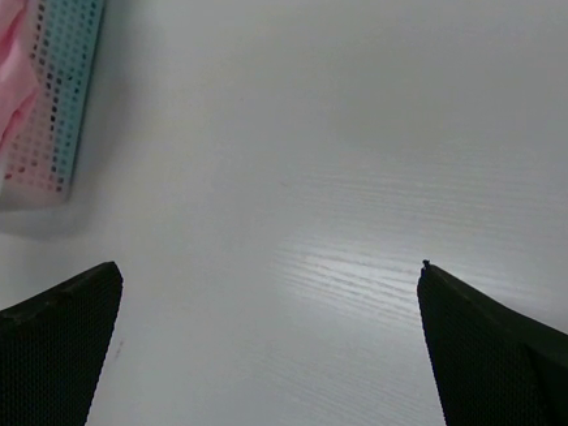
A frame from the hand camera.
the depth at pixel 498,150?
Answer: 33.6 centimetres.
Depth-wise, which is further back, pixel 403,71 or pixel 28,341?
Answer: Pixel 403,71.
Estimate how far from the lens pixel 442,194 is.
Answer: 35.2 centimetres.
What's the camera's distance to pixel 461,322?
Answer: 11.3 centimetres.
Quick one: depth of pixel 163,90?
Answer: 53.0 centimetres.
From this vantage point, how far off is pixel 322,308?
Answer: 38.7 centimetres.
